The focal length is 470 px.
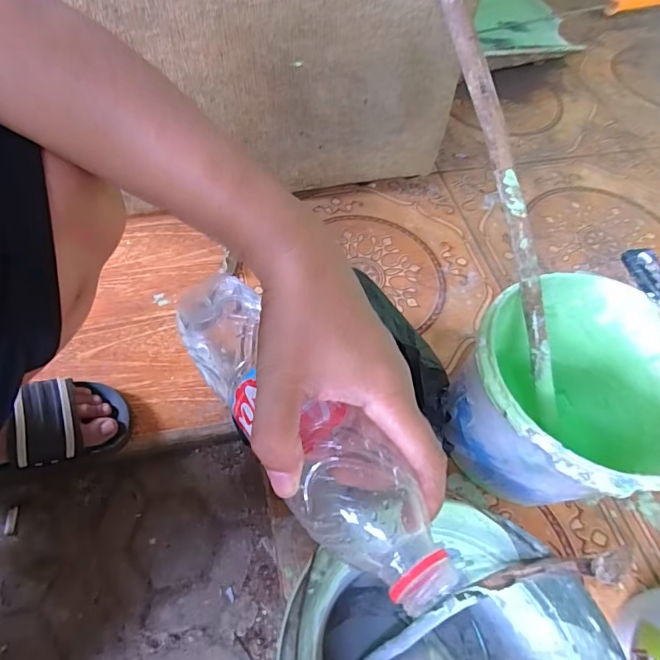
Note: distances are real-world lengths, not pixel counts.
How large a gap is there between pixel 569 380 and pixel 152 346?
54.0cm

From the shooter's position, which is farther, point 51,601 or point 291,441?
point 51,601

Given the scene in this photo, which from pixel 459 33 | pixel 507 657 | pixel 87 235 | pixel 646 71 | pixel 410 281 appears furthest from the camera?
pixel 646 71

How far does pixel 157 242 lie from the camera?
28.45 inches

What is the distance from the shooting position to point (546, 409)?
565mm

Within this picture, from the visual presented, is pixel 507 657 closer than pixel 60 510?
Yes

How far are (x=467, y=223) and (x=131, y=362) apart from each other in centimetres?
58.5

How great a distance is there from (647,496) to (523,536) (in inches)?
11.86

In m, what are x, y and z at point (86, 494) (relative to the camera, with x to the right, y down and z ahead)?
(-0.307, 0.204, 0.556)

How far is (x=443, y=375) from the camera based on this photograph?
0.505m

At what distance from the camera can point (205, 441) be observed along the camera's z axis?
594mm

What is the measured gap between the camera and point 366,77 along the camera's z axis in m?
0.581

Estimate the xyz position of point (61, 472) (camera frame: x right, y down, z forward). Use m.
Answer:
(-0.346, 0.180, 0.563)

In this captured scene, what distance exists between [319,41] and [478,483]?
1.770 feet

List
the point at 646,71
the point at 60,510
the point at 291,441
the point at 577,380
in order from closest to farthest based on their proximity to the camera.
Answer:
the point at 291,441 < the point at 60,510 < the point at 577,380 < the point at 646,71

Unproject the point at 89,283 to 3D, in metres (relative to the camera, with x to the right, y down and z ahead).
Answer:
(-0.179, -0.035, 0.322)

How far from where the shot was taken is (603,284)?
1.768 feet

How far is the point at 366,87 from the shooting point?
1.945ft

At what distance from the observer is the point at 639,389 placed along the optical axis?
56.5cm

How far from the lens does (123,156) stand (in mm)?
241

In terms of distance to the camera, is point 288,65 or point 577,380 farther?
point 577,380

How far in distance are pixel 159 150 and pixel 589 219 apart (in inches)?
31.65

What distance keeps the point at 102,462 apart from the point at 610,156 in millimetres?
996
